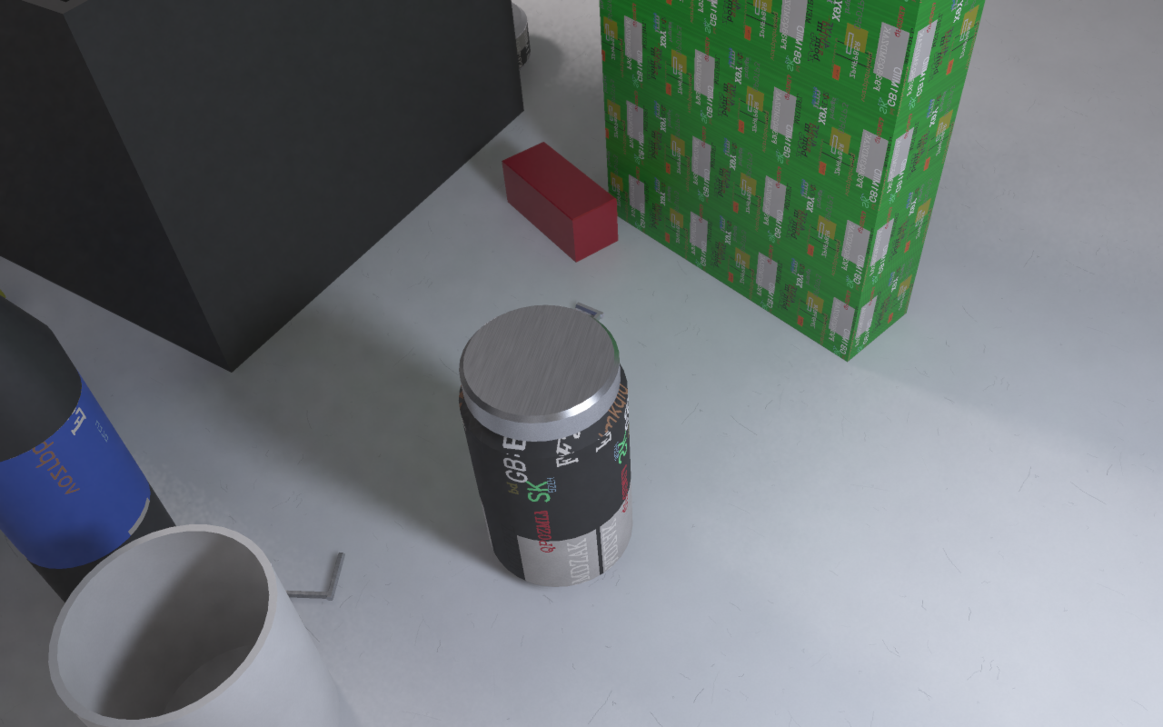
depth at the block near x=561, y=201 (inches): 23.8
closer: the spot at x=793, y=224 or the jar near x=549, y=443: jar near x=549, y=443
the spot at x=61, y=441 to the jar near x=549, y=443 dist (inches): 7.7
measured distance the block near x=561, y=201 to the spot at x=857, y=109 (inches): 8.2
proximity winner the spot at x=616, y=167 vs the spot at x=857, y=109: spot at x=857, y=109
the spot at x=693, y=61 camera range (inches): 20.1
measured distance the spot at x=793, y=224 to the spot at x=429, y=573 (inches): 10.1
distance between the spot at x=616, y=167 and the spot at x=693, y=61 (inches): 4.6
